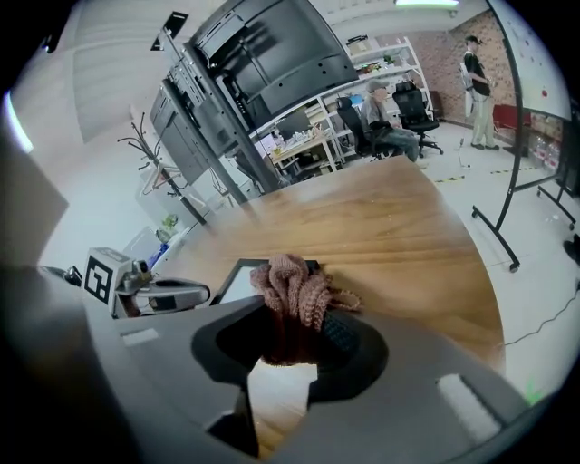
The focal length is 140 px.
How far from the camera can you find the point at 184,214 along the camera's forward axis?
4.383ft

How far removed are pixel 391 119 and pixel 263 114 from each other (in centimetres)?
169.9

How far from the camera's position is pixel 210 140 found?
1.831ft

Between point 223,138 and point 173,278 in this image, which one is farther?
point 223,138

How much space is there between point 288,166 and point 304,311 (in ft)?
4.904

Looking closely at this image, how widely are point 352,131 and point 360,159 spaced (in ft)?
3.394

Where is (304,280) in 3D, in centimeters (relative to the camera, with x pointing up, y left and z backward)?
(-3.3, -0.8, -8.7)

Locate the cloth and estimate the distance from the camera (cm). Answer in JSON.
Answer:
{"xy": [295, 289], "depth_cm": 8.4}

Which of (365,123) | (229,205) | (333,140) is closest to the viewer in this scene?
(365,123)

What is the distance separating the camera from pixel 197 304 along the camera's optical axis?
156mm

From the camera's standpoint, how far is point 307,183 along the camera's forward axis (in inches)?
16.52

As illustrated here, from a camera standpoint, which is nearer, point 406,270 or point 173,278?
point 406,270

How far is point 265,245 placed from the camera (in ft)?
0.860

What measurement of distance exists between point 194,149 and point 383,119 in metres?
1.842

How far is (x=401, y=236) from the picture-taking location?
136 mm

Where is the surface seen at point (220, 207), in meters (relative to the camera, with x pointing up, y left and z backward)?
(0.382, 1.200, -2.122)

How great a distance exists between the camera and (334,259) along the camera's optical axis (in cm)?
16.3

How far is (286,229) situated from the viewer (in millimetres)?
268
